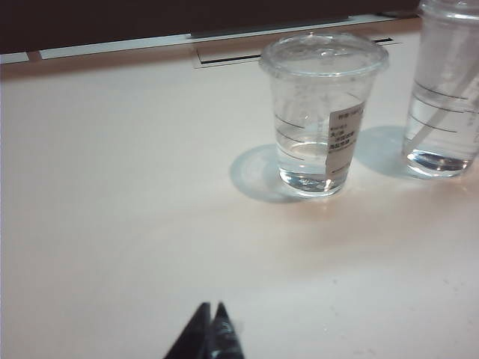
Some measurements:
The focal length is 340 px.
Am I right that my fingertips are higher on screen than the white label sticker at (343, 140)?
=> No.
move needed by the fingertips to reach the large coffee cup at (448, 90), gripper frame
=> Approximately 0.171 m to the right, 0.010 m up and 0.213 m forward.
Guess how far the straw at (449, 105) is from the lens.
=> It's about 0.282 m away.
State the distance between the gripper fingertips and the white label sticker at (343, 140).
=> 0.209 m.
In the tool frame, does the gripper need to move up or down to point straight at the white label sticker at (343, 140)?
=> For pointing at the white label sticker at (343, 140), the required vertical shift in gripper coordinates is down.
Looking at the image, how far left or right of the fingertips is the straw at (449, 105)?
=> Close to 0.175 m to the right.
